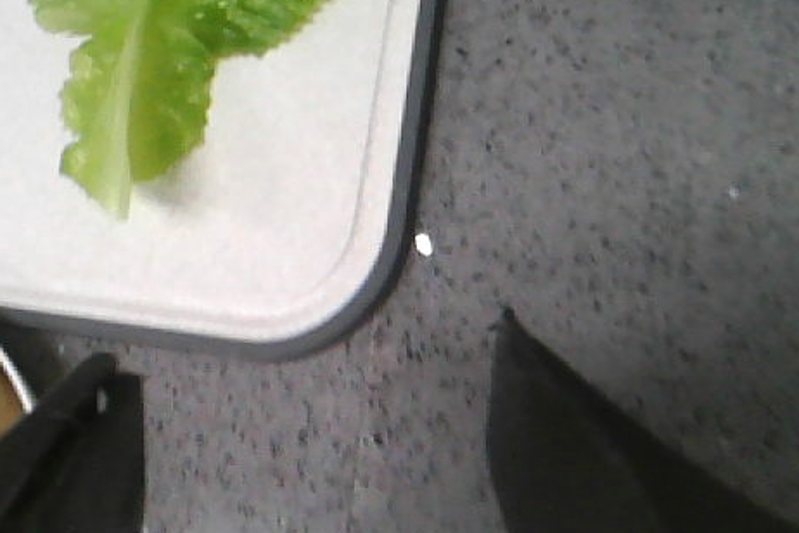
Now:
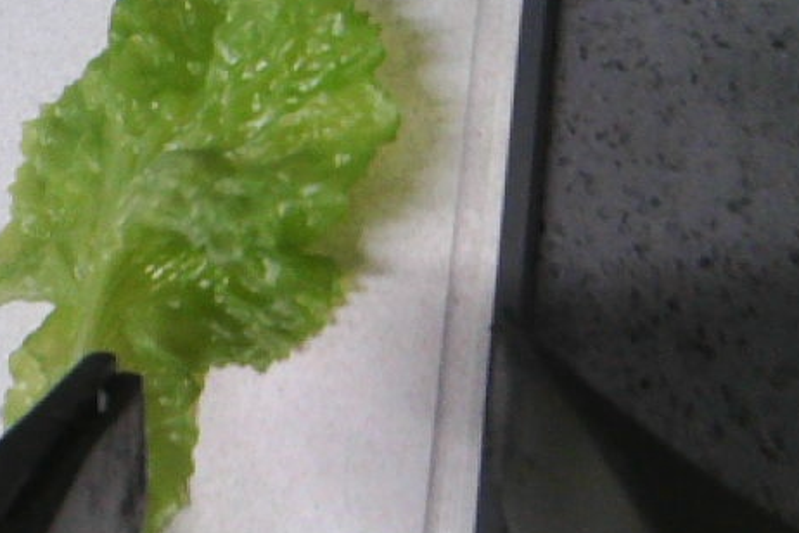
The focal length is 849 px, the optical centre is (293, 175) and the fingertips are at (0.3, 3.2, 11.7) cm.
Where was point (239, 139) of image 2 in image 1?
out of view
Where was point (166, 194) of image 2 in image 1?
out of view
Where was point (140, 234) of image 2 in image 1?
out of view
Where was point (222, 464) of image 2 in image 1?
[228, 115]
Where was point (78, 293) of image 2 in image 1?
[126, 9]
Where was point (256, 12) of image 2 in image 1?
out of view
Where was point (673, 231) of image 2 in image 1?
out of view
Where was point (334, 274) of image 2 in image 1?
out of view
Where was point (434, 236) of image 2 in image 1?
out of view
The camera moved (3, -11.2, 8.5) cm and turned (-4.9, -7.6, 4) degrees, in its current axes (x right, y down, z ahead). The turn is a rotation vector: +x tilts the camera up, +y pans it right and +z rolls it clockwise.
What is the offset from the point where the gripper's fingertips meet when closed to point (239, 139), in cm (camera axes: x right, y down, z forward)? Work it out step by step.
Match in image 1: out of view, so can't triangulate
Depth ≈ 19.2 cm
Right of the camera = (x − centre x) × depth / focal length = (239 − 293) × 19.2 / 849 = -1.2 cm
Down from the camera = (y − centre y) × depth / focal length = (139 − 175) × 19.2 / 849 = -0.8 cm
From the fingertips = (right, down, depth) − fingertips = (-1.2, -0.8, 19.2) − (0.3, 3.2, 11.7) = (-1.5, -4.0, 7.5) cm
Is that point where the fingertips would close? no
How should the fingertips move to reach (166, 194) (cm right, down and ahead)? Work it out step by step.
Match in image 1: out of view, so can't triangulate
Depth ≈ 19.4 cm
Right of the camera = (x − centre x) × depth / focal length = (166 − 293) × 19.4 / 849 = -2.9 cm
Down from the camera = (y − centre y) × depth / focal length = (194 − 175) × 19.4 / 849 = 0.4 cm
From the fingertips = (right, down, depth) − fingertips = (-2.9, 0.4, 19.4) − (0.3, 3.2, 11.7) = (-3.2, -2.8, 7.7) cm
Is that point where the fingertips would close? no
